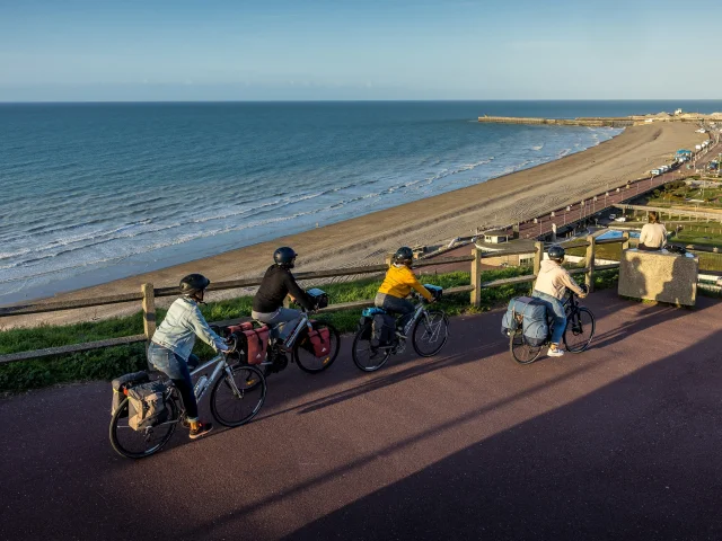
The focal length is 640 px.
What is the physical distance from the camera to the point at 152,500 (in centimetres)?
538

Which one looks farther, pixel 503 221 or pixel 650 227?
pixel 503 221

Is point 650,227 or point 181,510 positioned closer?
point 181,510

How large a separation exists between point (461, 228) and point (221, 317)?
31.9m

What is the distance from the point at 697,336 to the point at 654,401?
10.4 feet

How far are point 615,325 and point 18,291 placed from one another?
2506 centimetres

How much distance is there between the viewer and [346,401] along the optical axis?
24.3ft

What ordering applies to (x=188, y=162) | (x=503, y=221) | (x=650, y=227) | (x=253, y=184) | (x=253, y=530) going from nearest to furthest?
1. (x=253, y=530)
2. (x=650, y=227)
3. (x=503, y=221)
4. (x=253, y=184)
5. (x=188, y=162)

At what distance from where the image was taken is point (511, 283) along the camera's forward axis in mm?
12070

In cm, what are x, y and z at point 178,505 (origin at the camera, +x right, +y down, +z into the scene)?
(-152, 196, 532)

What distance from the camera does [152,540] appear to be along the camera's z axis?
486cm

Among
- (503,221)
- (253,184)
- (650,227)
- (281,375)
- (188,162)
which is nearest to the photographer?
(281,375)

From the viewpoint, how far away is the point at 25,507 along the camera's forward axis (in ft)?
17.2

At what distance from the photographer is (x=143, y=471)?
5.83 metres

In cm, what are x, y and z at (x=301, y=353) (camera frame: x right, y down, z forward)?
(-77, 108, 829)

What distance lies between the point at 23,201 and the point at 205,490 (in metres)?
49.0

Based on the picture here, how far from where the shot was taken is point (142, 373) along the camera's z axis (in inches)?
236

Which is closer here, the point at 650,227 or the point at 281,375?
the point at 281,375

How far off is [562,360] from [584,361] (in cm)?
31

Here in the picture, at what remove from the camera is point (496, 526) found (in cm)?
509

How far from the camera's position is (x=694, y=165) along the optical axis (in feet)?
246

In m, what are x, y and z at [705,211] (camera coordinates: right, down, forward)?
(21.08, -3.62, 39.00)

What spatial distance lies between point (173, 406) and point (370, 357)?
2933 mm
